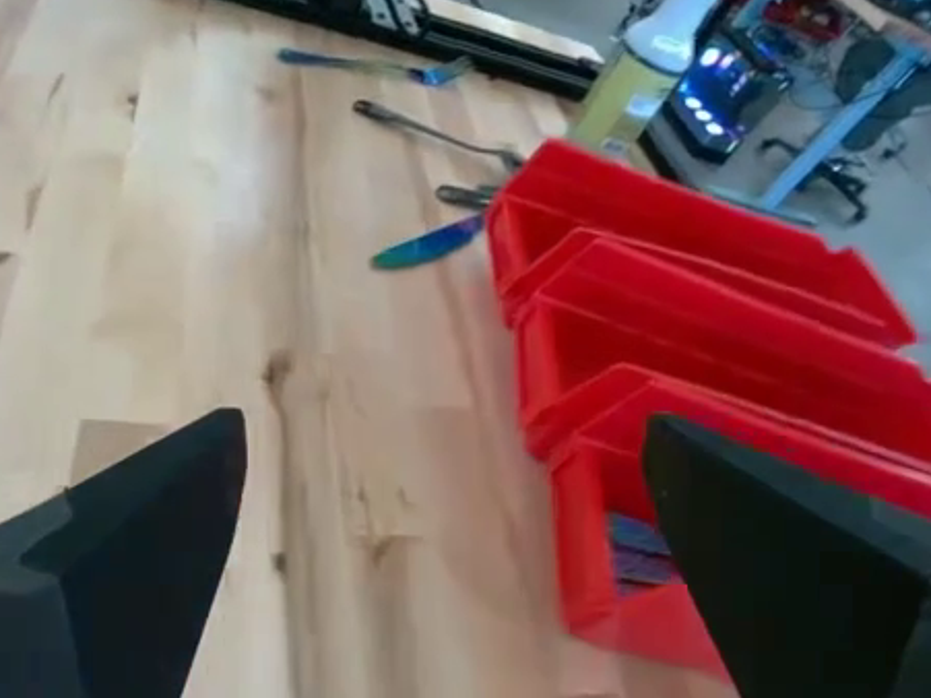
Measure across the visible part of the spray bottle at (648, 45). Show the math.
Real size ≈ 6.7 cm
Edges: (624, 31), (686, 68)
Size in pixels = √((686 − 624)² + (68 − 31)²) = 72 px
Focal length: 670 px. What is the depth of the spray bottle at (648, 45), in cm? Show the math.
Depth = focal length × real size / size in pixels = 670 × 6.7 / 72 = 62.3 cm
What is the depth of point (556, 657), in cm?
32.2
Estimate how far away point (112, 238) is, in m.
0.396
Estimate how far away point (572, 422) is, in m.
0.356
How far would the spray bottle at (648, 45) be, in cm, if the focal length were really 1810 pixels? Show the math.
Depth = focal length × real size / size in pixels = 1810 × 6.7 / 72 = 168.4 cm
